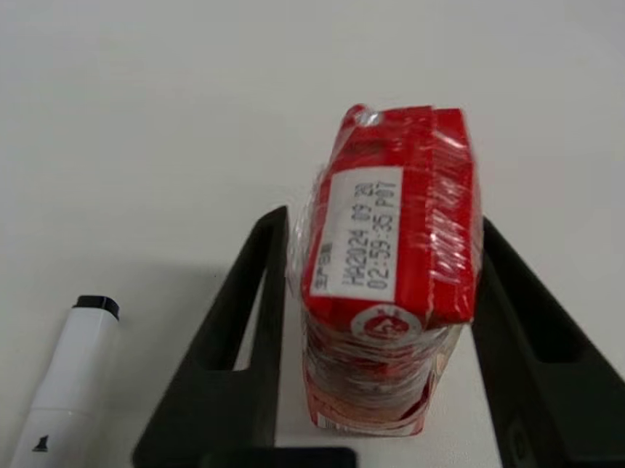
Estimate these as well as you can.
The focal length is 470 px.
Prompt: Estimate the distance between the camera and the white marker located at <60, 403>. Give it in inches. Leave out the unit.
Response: 5.4

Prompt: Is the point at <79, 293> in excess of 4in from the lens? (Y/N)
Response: Y

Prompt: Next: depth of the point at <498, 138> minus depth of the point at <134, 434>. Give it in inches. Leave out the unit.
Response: 2.7

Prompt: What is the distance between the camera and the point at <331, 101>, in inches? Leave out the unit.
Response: 8.9

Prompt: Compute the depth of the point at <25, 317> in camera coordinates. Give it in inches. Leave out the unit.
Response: 6.4

